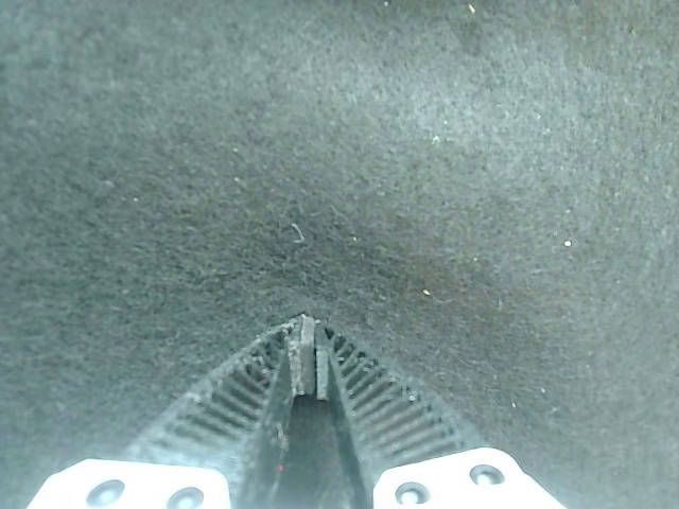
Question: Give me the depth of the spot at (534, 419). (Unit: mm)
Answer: It's 112 millimetres away.

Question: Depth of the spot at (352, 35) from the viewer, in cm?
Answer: It's roughly 11.6 centimetres from the lens.

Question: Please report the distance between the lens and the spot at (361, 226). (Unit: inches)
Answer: 4.8 inches, roughly.

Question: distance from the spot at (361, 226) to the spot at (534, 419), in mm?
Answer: It's about 61 millimetres.

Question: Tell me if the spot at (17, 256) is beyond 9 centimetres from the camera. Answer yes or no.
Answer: Yes

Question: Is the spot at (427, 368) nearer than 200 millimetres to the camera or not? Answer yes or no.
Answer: Yes

